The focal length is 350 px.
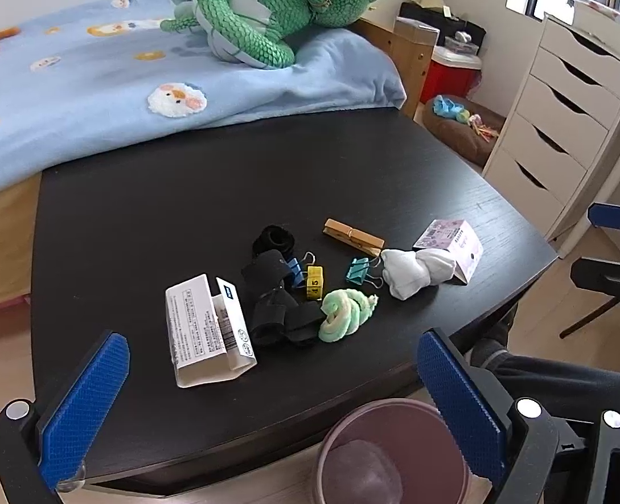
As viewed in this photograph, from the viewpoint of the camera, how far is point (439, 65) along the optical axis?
1.404 meters

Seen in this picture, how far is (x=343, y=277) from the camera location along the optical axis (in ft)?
1.043

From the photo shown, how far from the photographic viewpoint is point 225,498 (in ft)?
1.523

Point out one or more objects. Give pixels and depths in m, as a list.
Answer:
- pink bin (392, 472): 0.507 m
- purple box (451, 244): 0.336 m
- wooden clothespin (352, 235): 0.339 m
- green-white rolled sock (346, 316): 0.255 m
- white carton (207, 330): 0.217 m
- white sock (412, 270): 0.295 m

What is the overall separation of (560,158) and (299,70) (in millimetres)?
880

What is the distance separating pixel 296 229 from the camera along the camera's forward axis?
1.148ft

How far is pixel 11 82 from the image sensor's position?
1.590 ft

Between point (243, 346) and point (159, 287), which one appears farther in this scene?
point (159, 287)

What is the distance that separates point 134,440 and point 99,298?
128 millimetres

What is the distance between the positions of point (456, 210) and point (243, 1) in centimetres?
47.8

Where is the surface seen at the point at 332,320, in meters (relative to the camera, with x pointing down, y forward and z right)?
(0.052, 0.263, 0.017)

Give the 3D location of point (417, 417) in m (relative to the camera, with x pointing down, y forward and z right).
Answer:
(0.229, 0.433, 0.153)

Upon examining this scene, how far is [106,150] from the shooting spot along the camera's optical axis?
389 millimetres

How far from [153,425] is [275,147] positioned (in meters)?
0.359

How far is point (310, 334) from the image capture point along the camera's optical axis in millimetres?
254

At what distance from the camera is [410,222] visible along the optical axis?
384 mm

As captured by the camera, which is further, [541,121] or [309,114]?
[541,121]

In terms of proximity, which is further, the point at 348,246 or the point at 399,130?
the point at 399,130
